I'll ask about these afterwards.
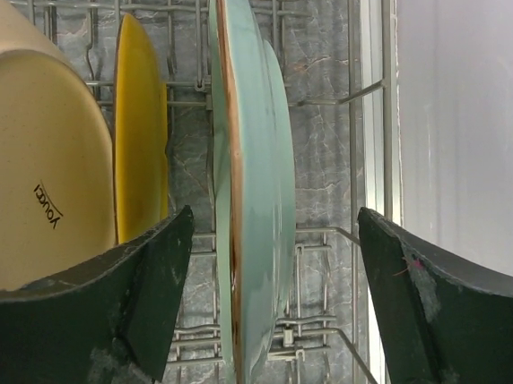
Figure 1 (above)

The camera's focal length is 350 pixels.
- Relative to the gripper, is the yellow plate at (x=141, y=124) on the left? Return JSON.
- {"answer": true}
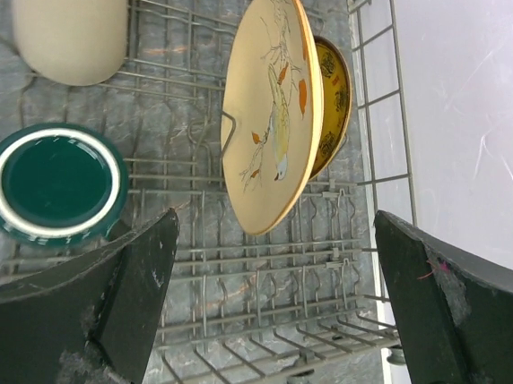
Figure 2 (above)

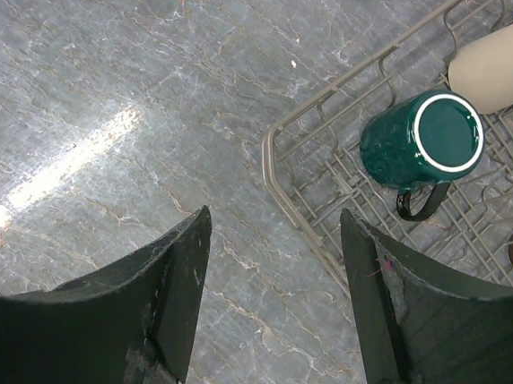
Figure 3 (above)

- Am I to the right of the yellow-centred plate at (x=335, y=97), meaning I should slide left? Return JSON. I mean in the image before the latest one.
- {"answer": false}
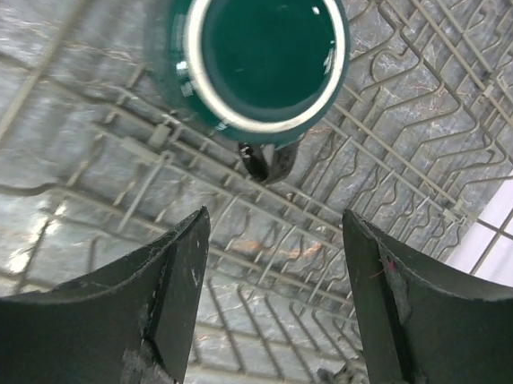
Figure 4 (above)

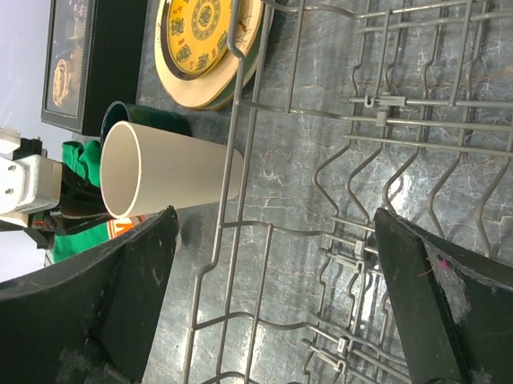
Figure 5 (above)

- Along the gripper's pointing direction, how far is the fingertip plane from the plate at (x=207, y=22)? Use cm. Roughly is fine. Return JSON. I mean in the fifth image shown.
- {"answer_cm": 31}
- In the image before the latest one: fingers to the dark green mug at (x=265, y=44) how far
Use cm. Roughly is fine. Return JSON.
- {"answer_cm": 7}
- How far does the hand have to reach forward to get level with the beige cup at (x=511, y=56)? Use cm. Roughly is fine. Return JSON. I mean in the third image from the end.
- {"answer_cm": 21}
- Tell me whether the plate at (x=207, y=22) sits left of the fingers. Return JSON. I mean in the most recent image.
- {"answer": true}
